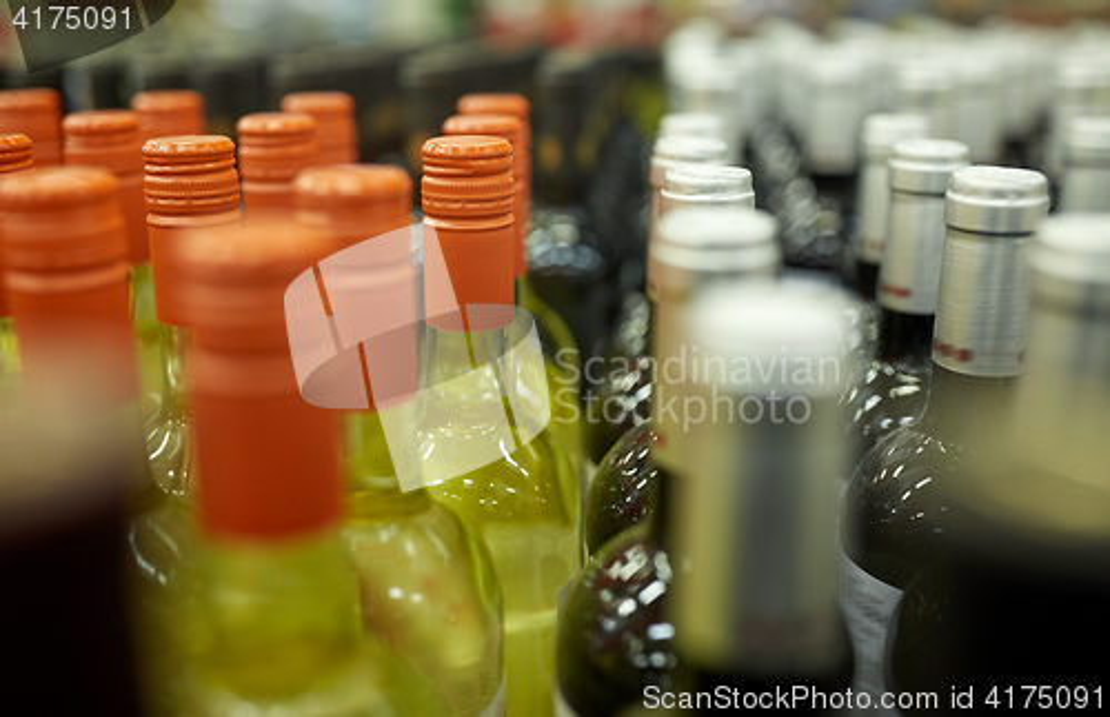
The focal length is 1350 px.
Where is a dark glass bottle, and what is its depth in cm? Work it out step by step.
Position in the image: (669, 349)
Edge pixels: (598, 544), (735, 172)
Span in the image = √((735 - 598)² + (544 - 172)²) = 396 px
Actual span ≈ 13.0 cm
Distance from the camera = focal length × actual span / span in the image = 1350 × 13.0 / 396 = 44.3 cm
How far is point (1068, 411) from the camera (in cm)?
45.8
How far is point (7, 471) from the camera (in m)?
0.438
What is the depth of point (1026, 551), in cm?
51.7
